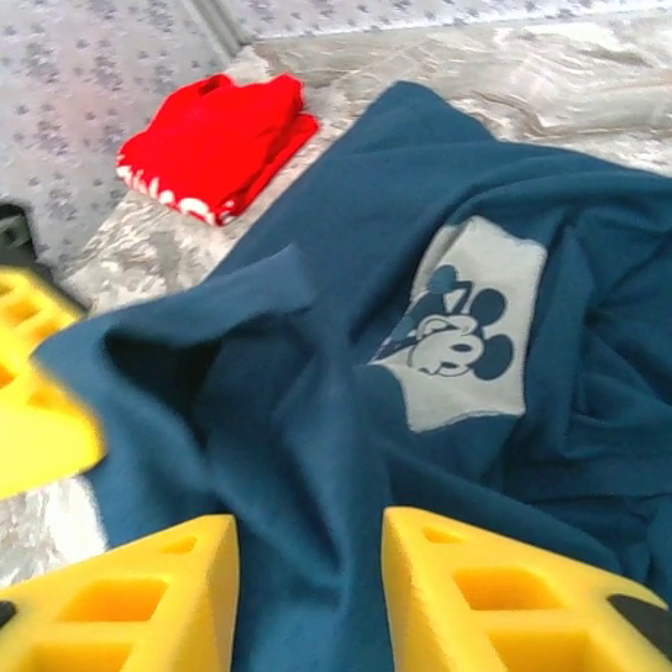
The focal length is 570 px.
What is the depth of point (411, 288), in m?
0.422
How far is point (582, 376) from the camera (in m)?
0.312
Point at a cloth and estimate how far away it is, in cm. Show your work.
Position in the image: (221, 138)
Edge pixels: (161, 202), (279, 76)
Size in pixels = sqrt((279 - 161)**2 + (202 - 76)**2) = 173 px
True size ~ 18.8 cm
Depth = focal length * true size / size in pixels = 570 * 18.8 / 173 = 61.9 cm
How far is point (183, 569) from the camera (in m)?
0.072
